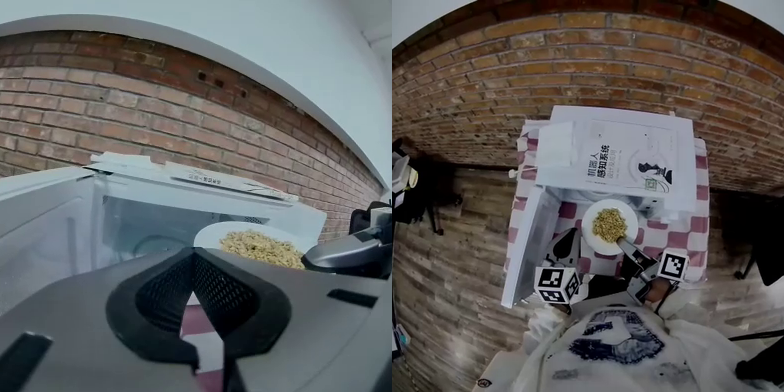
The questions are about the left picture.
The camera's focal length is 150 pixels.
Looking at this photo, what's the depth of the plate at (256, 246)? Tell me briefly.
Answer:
Close to 0.155 meters.
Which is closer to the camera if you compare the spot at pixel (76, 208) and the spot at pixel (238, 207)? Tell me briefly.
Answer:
The spot at pixel (76, 208), it seems.
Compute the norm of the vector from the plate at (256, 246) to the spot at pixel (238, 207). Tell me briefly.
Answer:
About 0.089 meters.
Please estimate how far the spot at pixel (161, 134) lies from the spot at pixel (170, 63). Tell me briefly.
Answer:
Just about 0.281 meters.
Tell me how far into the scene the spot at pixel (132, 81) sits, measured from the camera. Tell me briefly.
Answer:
0.416 meters.
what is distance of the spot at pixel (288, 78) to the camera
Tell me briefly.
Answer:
The spot at pixel (288, 78) sits about 0.426 meters away.
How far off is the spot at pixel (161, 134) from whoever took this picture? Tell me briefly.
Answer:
I'd estimate 0.503 meters.
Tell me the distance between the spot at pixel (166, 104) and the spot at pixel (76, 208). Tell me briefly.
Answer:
Around 0.487 meters.
